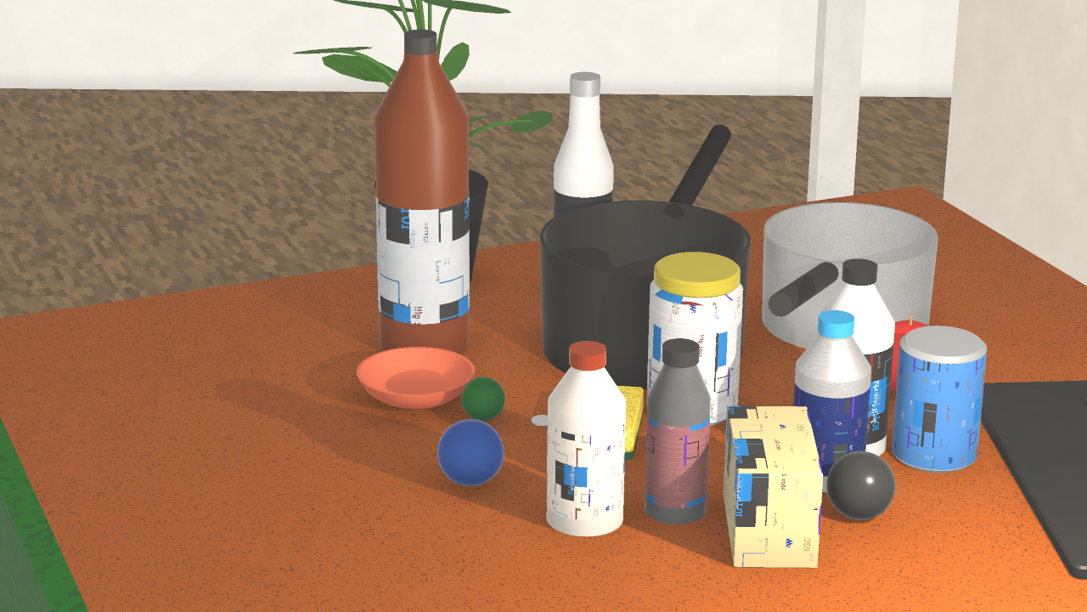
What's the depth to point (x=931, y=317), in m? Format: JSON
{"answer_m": 2.28}
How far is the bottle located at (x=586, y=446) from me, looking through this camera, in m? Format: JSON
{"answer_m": 1.82}
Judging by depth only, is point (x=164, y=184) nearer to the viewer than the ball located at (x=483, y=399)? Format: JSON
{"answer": false}
